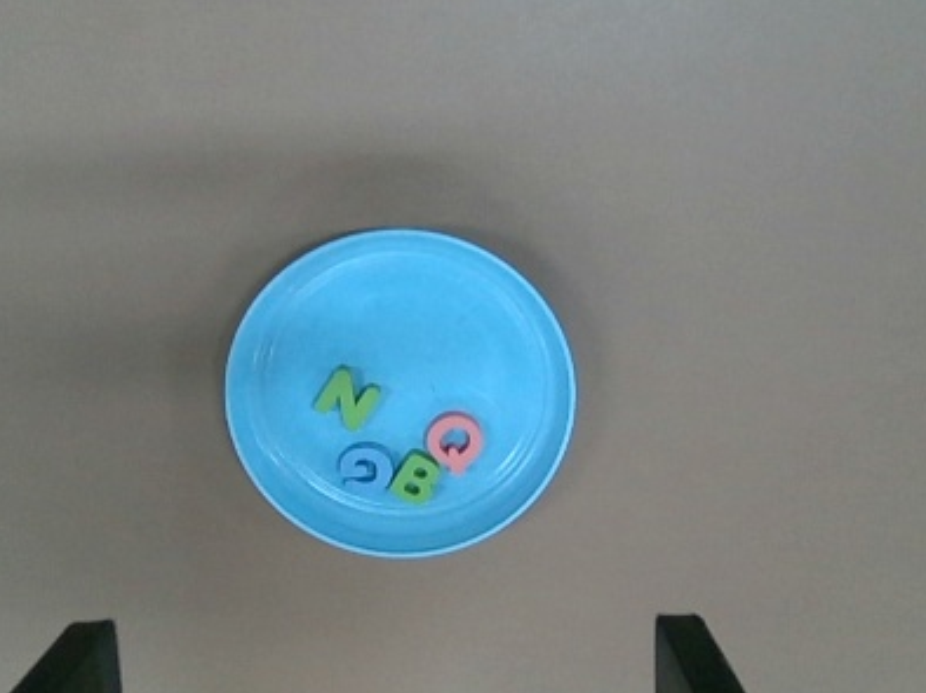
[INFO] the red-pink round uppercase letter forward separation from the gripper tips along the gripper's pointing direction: 370 mm.
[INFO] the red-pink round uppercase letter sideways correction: Right 19 mm.
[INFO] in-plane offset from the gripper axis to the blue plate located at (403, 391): Left 11 mm and down 35 mm.
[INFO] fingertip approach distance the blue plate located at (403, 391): 370 mm.
